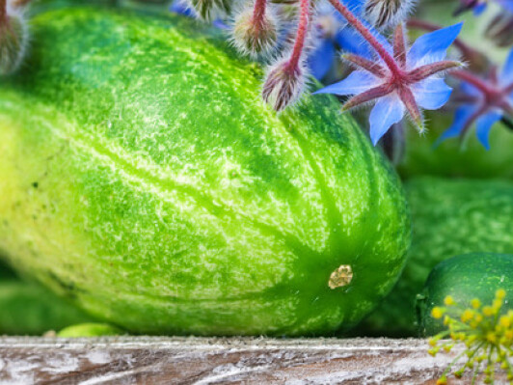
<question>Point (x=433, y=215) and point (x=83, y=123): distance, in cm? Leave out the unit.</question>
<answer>9.0</answer>
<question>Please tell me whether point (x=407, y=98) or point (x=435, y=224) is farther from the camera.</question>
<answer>point (x=435, y=224)</answer>
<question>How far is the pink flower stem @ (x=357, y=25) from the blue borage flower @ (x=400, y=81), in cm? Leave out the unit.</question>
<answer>1.4</answer>
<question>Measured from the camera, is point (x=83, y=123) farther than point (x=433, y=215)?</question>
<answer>no</answer>
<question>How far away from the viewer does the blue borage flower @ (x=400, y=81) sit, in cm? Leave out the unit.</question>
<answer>21.9</answer>
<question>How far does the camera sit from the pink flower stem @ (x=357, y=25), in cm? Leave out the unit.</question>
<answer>21.7</answer>
